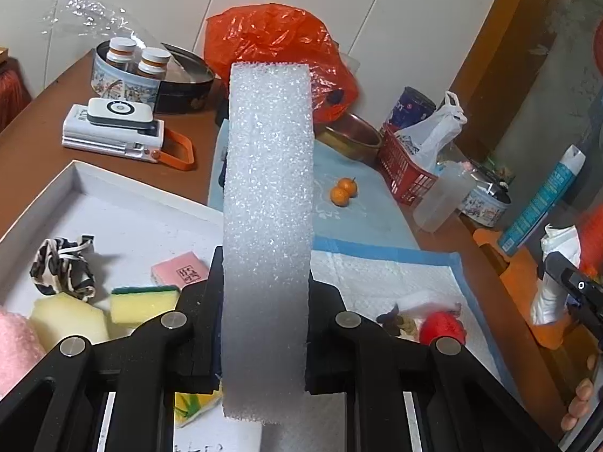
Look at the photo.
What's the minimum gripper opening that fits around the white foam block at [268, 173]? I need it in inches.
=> 0.7 in
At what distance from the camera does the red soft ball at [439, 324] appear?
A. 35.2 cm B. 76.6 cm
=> A
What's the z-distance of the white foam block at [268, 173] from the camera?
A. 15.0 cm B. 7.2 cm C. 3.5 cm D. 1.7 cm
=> B
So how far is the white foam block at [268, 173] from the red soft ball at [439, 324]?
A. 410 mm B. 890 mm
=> A
